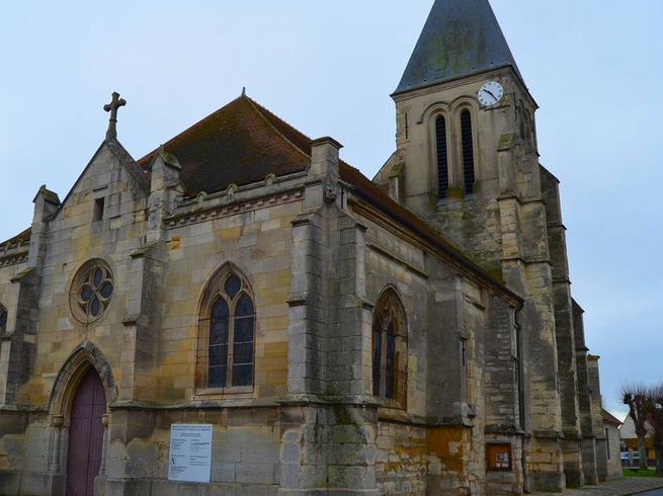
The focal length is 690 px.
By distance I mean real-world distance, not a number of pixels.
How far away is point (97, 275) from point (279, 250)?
6310 millimetres

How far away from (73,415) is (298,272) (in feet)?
27.2

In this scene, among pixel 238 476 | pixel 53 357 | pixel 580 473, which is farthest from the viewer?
pixel 580 473

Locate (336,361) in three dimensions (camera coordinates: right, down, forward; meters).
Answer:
(0.10, 2.38, 14.38)

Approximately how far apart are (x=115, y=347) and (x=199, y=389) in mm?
2908

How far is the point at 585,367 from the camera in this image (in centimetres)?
3200

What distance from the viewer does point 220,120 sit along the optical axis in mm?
20854

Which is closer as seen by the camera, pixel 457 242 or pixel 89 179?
pixel 89 179

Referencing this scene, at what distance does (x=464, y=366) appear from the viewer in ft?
62.1

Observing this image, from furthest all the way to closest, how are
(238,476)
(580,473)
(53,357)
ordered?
(580,473), (53,357), (238,476)

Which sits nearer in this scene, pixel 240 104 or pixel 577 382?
pixel 240 104

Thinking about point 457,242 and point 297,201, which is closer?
point 297,201

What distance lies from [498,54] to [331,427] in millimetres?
23215

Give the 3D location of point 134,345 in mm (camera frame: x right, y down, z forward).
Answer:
(-4643, 2297, 16090)

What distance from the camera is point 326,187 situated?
15325 mm

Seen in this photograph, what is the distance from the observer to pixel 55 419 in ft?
59.3

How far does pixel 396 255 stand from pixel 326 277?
371cm

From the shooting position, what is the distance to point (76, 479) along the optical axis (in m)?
17.8

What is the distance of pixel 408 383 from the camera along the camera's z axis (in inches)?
701

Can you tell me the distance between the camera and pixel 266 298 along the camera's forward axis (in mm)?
15396

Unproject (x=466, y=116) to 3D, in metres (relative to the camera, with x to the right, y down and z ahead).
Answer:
(6.13, -5.97, 31.56)

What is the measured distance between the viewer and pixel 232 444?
1490 cm

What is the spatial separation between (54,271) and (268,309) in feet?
26.3
